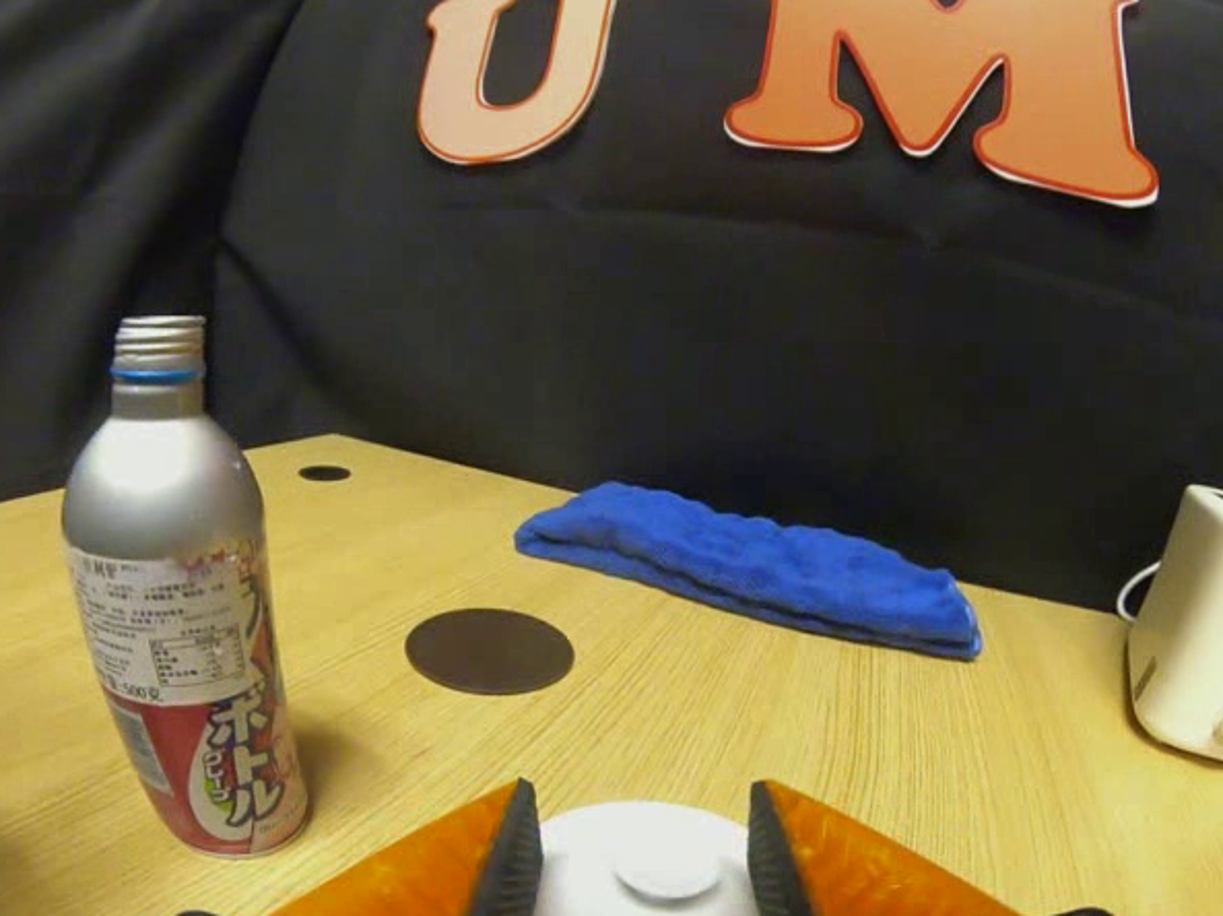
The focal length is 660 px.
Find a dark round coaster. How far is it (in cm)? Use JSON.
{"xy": [500, 652], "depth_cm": 36.6}
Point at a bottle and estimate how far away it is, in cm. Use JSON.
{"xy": [161, 487], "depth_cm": 13.5}
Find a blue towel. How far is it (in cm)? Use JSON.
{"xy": [821, 580], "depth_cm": 47.6}
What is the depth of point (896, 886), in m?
0.092
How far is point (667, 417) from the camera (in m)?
0.619
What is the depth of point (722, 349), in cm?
57.2
